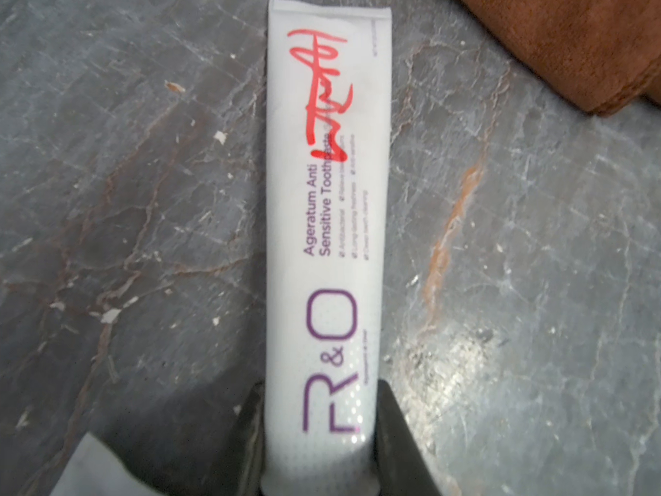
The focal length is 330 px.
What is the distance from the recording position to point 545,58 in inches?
5.04

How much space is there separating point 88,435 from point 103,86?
0.340ft

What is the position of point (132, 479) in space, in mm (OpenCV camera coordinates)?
(-54, 58, 91)

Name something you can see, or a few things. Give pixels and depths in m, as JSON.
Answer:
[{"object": "toothpaste tube", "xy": [327, 241], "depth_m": 0.092}]

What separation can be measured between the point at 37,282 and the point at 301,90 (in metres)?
0.101

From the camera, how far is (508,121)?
0.130 m

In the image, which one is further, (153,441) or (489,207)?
(489,207)

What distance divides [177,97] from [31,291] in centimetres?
7.3

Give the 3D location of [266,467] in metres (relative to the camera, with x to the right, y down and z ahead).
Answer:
(-0.015, 0.048, 0.081)

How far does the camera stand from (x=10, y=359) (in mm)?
92

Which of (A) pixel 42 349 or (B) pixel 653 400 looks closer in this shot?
(A) pixel 42 349

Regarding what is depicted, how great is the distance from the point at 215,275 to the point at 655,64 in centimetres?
16.5

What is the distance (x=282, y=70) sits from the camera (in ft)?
0.373

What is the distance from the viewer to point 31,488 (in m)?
0.088

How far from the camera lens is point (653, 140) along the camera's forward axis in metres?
0.138

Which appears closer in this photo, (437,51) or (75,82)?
(75,82)

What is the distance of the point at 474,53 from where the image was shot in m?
0.134

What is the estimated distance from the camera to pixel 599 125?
0.445 ft
